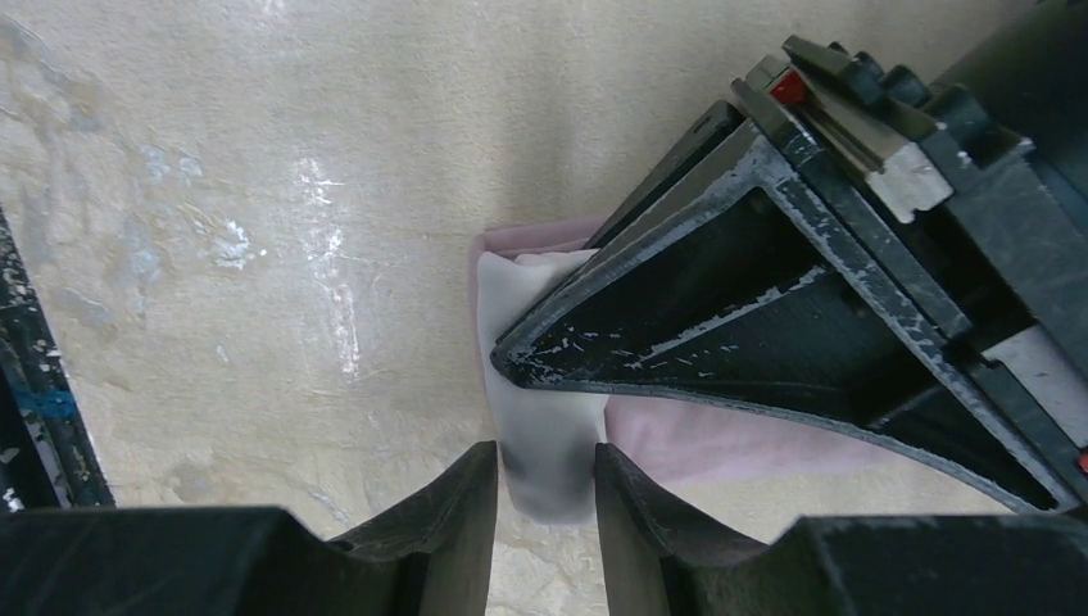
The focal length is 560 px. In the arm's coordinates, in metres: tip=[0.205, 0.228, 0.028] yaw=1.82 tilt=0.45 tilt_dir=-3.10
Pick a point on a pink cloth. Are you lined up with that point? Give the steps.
Pink cloth: at (689, 442)
Going straight down, the gripper lands at: (544, 449)
Gap right in the image: about 0.048 m
Gap up in the image: about -0.013 m
Image right, in the arm's axes = (cos(yaw), sin(yaw)) = (cos(1.82), sin(1.82)) = (-0.247, 0.969)
Image up, in the arm's axes = (-sin(yaw), cos(yaw)) = (-0.969, -0.247)
Move = gap right * image right + gap up * image up = 0.048 * (-0.247, 0.969) + (-0.013) * (-0.969, -0.247) = (0.001, 0.050) m
Goal = tip + move = (0.205, 0.228) + (0.001, 0.050) = (0.206, 0.278) m
Length of the move = sqrt(0.001^2 + 0.050^2) = 0.050 m
Lined up (within 0.02 m)? 0.050 >= 0.02, so no
